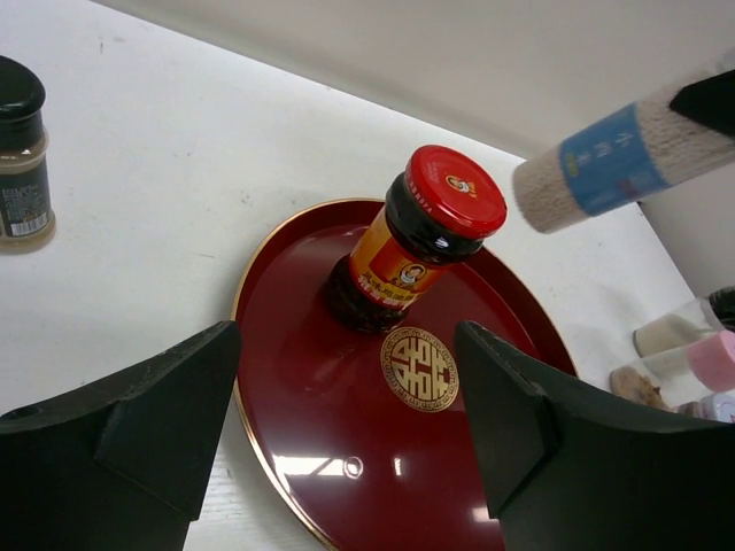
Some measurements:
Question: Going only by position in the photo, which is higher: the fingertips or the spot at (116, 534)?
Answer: In the photo, the fingertips appear higher than the spot at (116, 534).

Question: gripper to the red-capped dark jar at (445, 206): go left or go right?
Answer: I'd say right.

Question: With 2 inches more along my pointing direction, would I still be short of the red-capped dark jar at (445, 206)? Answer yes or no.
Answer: yes

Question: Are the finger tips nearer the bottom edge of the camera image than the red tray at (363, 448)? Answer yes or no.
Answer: No.

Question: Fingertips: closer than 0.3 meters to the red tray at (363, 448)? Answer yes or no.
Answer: yes

